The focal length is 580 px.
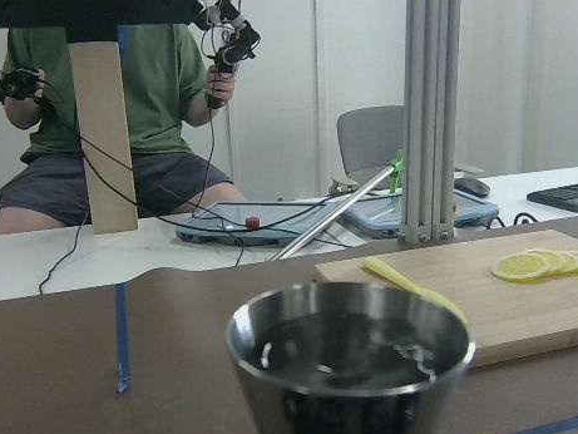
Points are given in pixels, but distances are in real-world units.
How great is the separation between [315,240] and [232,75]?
0.552 metres

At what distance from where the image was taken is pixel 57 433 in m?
0.413

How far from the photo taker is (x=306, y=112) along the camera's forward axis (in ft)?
8.855

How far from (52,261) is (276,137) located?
1.693m

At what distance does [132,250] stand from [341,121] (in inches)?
55.55

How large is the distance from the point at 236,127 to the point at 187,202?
1.176 m

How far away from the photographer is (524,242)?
2.327ft

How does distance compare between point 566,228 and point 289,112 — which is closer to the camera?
point 566,228

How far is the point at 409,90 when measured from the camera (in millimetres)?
716

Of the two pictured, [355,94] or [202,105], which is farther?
[355,94]

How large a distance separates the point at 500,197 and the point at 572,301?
895 millimetres

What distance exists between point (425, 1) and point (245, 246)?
58.6cm

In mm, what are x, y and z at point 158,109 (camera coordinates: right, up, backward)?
(-366, 302, -1643)

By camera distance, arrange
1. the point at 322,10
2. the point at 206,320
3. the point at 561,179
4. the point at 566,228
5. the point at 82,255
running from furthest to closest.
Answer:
the point at 322,10 → the point at 561,179 → the point at 82,255 → the point at 566,228 → the point at 206,320

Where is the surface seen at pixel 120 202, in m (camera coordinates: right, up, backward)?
(-0.356, 0.031, -1.240)

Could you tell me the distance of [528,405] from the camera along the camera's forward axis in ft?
1.365

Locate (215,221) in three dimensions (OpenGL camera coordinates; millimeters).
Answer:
(-150, -9, -1182)

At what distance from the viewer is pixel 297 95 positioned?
2.667m

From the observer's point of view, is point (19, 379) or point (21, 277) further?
point (21, 277)

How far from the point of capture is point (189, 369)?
0.490 meters

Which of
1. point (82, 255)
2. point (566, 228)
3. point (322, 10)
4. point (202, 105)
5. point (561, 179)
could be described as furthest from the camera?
point (322, 10)

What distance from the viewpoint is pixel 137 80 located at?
63.55 inches

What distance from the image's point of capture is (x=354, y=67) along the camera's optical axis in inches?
106.85
